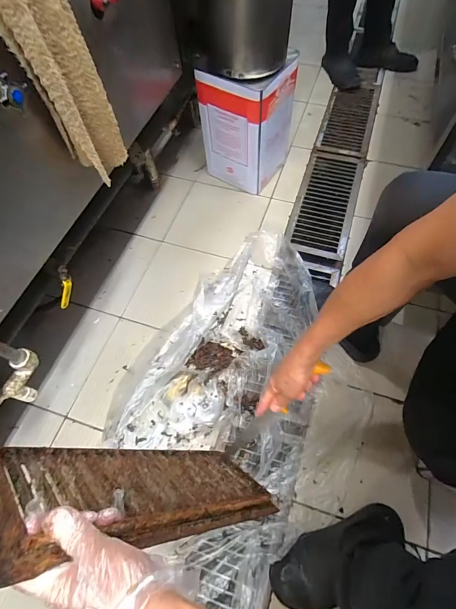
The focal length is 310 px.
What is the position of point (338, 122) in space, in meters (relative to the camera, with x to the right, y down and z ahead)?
(0.493, -0.791, 1.352)

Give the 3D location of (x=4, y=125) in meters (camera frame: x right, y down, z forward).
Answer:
(-0.321, -0.258, 0.473)

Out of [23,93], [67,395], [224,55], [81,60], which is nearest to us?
[23,93]

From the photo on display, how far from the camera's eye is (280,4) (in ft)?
2.639

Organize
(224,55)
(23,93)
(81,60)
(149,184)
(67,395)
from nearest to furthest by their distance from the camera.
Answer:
(23,93), (81,60), (67,395), (224,55), (149,184)

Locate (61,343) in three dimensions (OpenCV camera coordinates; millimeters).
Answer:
(-531, 131, 1015)

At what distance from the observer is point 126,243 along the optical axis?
109.4cm

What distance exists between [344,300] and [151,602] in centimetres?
38.4

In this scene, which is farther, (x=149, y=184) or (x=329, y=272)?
(x=149, y=184)

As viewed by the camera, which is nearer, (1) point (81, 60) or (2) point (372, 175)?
(1) point (81, 60)

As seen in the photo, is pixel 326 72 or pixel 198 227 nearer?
pixel 198 227

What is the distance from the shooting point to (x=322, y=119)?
4.478 feet

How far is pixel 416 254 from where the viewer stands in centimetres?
34.1

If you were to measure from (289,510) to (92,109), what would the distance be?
88.1 centimetres

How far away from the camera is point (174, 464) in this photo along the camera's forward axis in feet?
1.885

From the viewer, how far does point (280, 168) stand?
1182 mm

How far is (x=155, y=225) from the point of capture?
43.83 inches

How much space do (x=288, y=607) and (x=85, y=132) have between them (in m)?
0.959

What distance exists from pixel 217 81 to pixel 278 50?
11.02 inches

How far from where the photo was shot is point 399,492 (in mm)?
677

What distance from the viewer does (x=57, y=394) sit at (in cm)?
84.8

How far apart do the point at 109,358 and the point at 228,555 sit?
22.44 inches

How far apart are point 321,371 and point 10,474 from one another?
48.7cm
